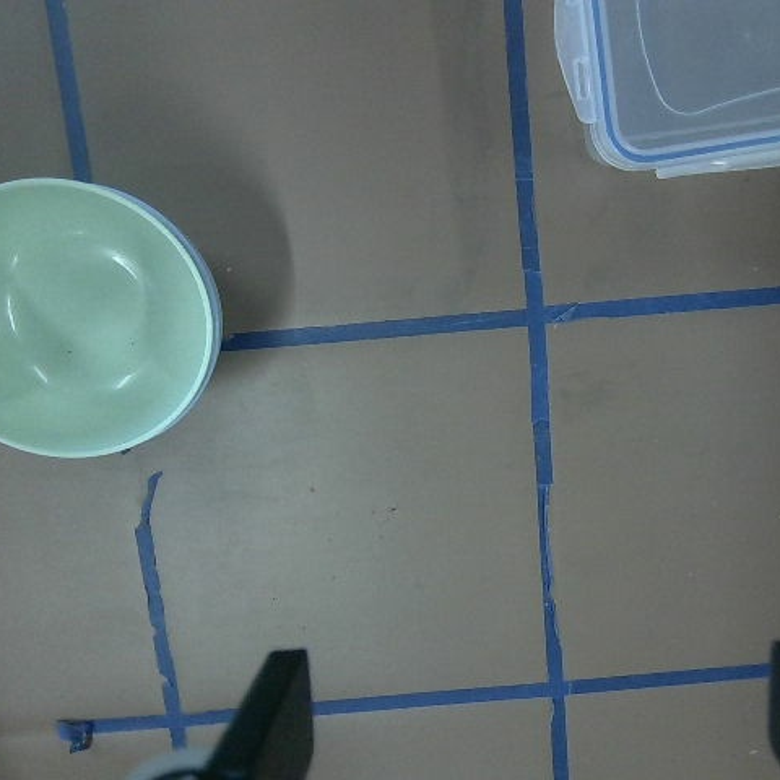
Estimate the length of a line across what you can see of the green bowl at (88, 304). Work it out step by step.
Real size ≈ 13.5 cm
Edges: (88, 184), (88, 455)
Apparent size = 455 - 184 = 271 px
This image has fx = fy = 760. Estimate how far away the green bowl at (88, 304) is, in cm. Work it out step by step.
Distance from the camera = focal length · real size / apparent size = 760 · 13.5 / 271 = 37.9 cm
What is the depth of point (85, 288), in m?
0.41
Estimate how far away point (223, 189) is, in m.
0.42
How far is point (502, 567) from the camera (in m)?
0.47
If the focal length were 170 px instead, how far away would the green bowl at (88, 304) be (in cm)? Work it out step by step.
Distance from the camera = focal length · real size / apparent size = 170 · 13.5 / 271 = 8.5 cm
